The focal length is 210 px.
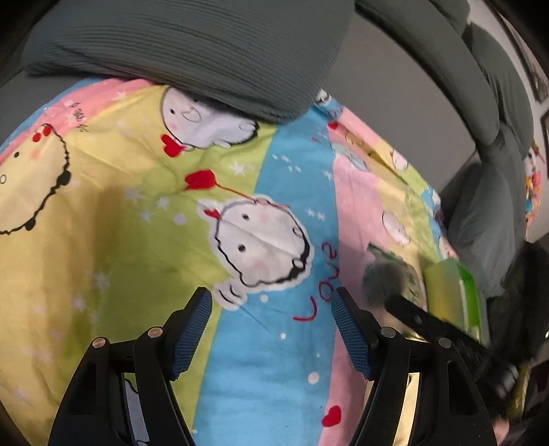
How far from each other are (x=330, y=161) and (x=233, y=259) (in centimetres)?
26.2

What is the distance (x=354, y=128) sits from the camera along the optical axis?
44.9cm

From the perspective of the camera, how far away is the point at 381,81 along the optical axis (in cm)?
36.9

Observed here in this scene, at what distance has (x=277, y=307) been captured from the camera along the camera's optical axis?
181 millimetres

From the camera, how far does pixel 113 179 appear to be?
6.12 inches

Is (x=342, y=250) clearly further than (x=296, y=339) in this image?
Yes

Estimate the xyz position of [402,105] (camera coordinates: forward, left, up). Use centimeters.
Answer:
(40.0, -34.2, 34.1)

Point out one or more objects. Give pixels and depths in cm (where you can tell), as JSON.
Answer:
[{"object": "grey ribbed cushion", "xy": [189, 45]}, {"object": "yellow-green box", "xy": [450, 292], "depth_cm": 25.7}, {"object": "blanket", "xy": [120, 240], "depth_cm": 14.7}]

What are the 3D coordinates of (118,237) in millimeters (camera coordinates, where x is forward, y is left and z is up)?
(147, 132, -2)

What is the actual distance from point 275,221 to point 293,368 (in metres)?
0.15

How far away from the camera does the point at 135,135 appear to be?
17.8cm

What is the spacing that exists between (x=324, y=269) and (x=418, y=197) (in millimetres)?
491

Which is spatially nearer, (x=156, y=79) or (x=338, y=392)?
(x=338, y=392)

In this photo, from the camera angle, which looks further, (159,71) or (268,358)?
(159,71)

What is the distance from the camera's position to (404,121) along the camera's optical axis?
0.43 m

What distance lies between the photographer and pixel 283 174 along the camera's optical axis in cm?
27.4

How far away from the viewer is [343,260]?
0.24 metres

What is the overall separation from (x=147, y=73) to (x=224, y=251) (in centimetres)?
27.2
